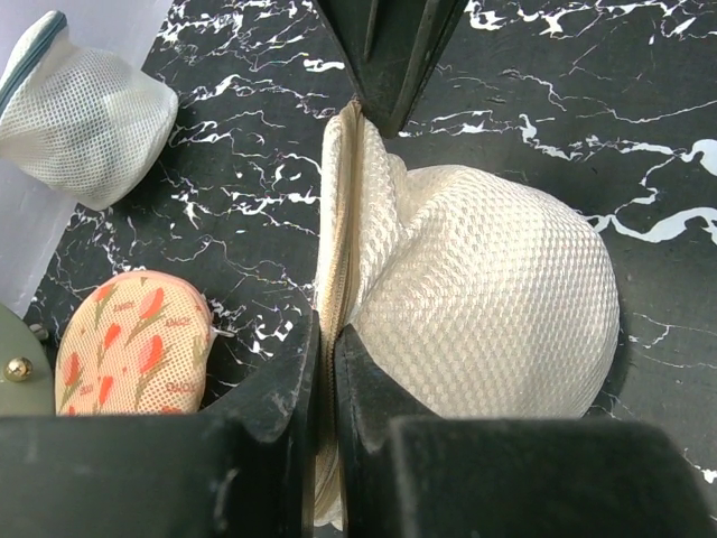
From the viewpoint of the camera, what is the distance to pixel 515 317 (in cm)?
18.8

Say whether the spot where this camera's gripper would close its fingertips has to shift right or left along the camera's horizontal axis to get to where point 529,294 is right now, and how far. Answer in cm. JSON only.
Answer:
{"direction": "right", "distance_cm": 7.6}

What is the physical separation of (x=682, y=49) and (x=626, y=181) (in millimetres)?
86

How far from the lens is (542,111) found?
0.324 meters

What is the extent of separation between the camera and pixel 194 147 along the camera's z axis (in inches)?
19.47

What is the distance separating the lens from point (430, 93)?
14.61 inches

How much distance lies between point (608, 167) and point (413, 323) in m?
0.200

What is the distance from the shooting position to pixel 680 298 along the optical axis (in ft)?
0.842

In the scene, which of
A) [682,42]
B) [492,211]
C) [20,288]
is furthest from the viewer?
[20,288]

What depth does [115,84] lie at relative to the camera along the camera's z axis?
44.2cm

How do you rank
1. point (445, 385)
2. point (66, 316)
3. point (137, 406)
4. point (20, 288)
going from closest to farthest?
point (445, 385) < point (137, 406) < point (66, 316) < point (20, 288)

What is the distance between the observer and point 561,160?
30.8 centimetres

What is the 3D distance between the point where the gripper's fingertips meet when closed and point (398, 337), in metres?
0.024

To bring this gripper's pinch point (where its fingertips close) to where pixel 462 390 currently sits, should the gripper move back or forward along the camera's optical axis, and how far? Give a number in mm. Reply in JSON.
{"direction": "forward", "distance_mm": 24}

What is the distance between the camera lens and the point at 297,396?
8.7cm

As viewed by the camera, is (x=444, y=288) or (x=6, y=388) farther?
(x=6, y=388)

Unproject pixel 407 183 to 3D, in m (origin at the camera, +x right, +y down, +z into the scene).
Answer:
(0.019, -0.034, 0.196)

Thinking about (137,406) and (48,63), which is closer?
(137,406)

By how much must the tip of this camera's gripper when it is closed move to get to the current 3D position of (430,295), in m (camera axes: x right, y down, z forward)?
(0.034, -0.011, 0.019)

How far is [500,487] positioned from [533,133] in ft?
1.070

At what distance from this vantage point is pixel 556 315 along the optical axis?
203 mm

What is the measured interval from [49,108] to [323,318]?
1.313 ft

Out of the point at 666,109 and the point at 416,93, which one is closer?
the point at 416,93

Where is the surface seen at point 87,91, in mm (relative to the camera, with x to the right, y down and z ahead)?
(-243, -159, 421)

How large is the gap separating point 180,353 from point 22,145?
0.246m

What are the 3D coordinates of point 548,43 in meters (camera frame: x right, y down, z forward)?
(0.129, -0.154, 0.337)

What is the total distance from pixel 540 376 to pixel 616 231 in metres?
0.127
